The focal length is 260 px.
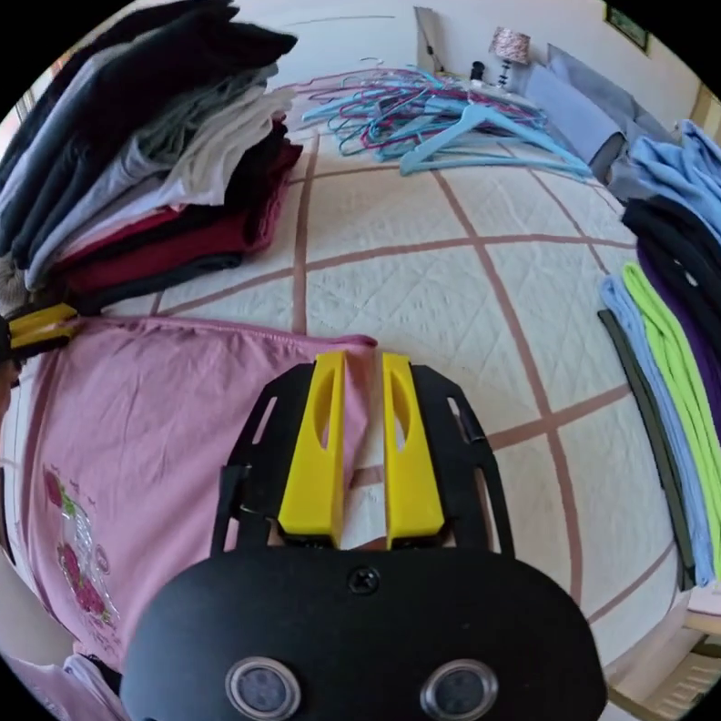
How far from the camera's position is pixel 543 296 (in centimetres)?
21.6

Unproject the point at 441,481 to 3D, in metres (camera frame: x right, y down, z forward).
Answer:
(0.023, 0.034, 0.066)

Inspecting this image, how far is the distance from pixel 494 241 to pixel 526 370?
0.153 meters

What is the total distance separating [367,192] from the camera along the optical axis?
0.296 m

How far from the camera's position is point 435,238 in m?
0.252

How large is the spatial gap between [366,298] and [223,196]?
0.497ft

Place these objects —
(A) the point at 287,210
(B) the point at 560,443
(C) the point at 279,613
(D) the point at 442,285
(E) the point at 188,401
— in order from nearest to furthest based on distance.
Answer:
1. (C) the point at 279,613
2. (B) the point at 560,443
3. (E) the point at 188,401
4. (D) the point at 442,285
5. (A) the point at 287,210

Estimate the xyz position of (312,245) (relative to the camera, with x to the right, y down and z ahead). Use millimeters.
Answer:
(-51, -123, 259)

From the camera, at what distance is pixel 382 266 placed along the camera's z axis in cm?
23.9

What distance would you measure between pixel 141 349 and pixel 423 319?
283 millimetres

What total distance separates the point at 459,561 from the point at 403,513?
0.064ft

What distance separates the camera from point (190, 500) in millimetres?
155

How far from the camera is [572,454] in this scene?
15.4 centimetres

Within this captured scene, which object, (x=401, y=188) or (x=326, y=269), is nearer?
(x=326, y=269)

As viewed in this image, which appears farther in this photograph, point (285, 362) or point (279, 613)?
point (285, 362)

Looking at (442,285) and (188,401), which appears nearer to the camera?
(188,401)

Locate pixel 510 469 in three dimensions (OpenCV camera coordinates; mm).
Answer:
(109, 76, 156)

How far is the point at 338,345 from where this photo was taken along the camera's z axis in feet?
0.648

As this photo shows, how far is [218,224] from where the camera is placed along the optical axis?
201mm

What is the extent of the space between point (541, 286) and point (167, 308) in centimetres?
40.6

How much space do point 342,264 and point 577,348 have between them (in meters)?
0.240

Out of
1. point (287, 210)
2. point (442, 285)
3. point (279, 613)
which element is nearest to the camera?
point (279, 613)

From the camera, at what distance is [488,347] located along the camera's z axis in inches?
7.76
